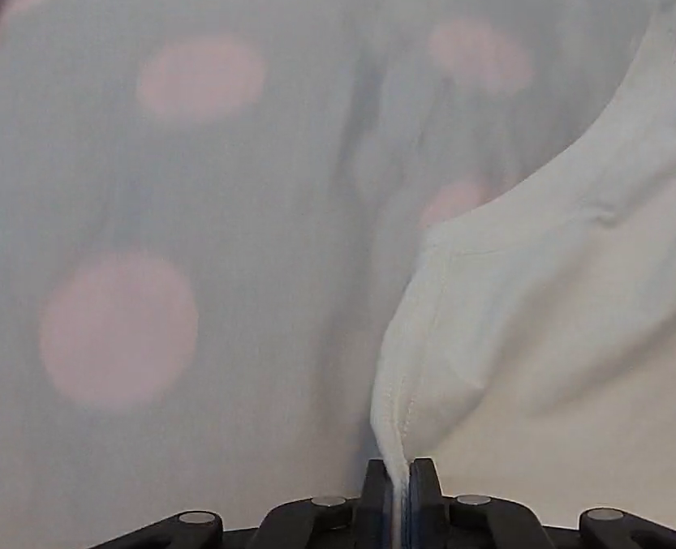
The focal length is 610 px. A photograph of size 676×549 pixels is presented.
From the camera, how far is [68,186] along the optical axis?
0.277m

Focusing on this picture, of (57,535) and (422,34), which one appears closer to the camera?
(57,535)

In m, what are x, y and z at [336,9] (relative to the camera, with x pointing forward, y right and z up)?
(0.377, -0.004, 0.176)

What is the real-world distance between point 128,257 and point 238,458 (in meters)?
0.104

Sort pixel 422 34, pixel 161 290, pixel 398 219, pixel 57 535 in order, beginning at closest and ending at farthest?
pixel 57 535
pixel 161 290
pixel 398 219
pixel 422 34

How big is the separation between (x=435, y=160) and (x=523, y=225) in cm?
7.6

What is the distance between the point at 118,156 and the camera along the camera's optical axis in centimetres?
29.0

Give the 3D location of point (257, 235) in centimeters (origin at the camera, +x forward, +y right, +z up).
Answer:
(27.8, -3.7, 1.8)

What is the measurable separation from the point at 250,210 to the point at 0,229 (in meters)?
0.124

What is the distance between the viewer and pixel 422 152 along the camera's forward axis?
0.320 meters

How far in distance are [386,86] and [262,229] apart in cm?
12.6

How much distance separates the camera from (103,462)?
8.52 inches

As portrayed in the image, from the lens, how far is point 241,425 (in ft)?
0.759

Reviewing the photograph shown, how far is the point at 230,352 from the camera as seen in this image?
24.7 centimetres

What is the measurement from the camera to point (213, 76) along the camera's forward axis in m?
0.326

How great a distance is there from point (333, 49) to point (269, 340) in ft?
0.638

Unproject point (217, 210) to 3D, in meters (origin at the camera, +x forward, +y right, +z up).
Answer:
(0.282, -0.057, 0.030)

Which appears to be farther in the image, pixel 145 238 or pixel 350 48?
pixel 350 48

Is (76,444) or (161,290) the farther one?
(161,290)

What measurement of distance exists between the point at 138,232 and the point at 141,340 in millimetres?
55

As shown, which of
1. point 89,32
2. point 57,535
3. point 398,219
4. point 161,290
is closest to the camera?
point 57,535

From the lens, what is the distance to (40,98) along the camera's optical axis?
0.992 feet

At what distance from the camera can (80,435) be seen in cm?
22.1
